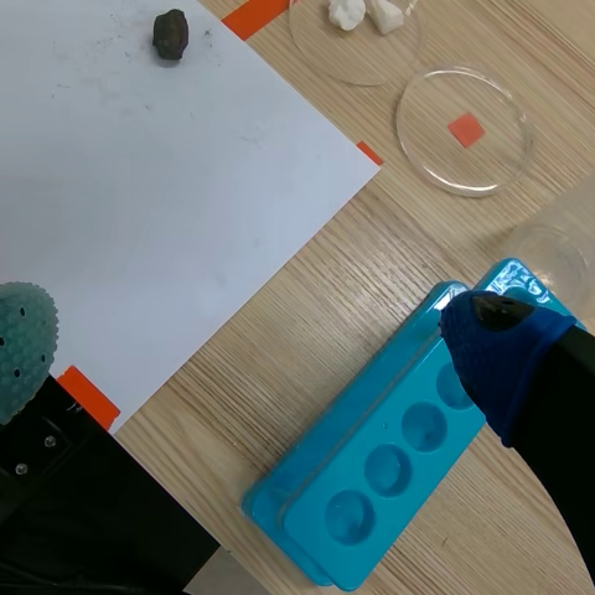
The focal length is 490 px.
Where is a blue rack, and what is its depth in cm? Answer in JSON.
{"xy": [389, 471], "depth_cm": 20.8}
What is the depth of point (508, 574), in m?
0.249
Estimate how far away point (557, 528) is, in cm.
25.9
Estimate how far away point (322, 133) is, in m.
0.291
